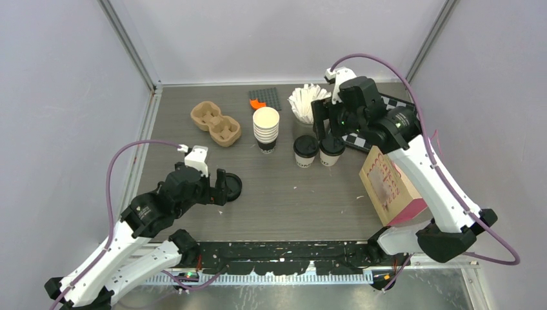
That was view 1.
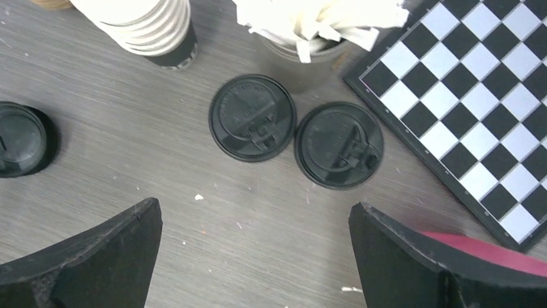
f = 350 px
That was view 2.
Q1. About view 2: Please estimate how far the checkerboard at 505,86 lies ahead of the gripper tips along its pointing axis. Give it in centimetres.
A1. Ignoring sideways offset, the checkerboard at 505,86 is ahead of the fingertips along the approach axis by 27.4 centimetres.

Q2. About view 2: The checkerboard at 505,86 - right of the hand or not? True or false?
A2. True

